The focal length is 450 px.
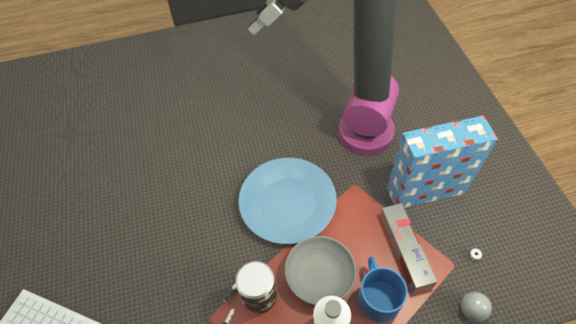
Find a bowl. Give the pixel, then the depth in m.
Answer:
(320,269), 0.974 m

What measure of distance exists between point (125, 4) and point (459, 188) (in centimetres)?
223.7

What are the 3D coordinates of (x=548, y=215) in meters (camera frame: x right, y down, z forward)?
(0.596, 0.123, 1.030)

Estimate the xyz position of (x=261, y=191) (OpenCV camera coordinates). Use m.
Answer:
(-0.063, 0.071, 1.085)

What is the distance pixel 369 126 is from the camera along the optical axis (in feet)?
3.457

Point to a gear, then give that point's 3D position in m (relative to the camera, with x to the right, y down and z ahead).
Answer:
(475,255), at (0.402, 0.201, 0.964)

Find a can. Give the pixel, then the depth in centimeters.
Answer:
(256, 287), 85.0 centimeters

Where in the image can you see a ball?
(476, 306)

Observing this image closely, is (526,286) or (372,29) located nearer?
(372,29)

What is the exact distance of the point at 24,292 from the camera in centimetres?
95.9

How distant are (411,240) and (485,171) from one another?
29.4 centimetres

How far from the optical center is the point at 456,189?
103.7 cm

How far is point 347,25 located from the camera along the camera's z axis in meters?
1.412

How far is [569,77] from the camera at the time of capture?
2.137 meters

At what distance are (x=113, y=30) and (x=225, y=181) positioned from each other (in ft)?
5.659

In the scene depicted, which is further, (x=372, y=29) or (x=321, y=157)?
(x=321, y=157)

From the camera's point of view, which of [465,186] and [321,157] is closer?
[465,186]

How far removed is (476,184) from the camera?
1081 millimetres

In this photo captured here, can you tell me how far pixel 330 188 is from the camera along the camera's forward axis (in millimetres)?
1065

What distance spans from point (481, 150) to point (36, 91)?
1199mm

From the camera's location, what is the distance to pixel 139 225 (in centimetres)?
105.2
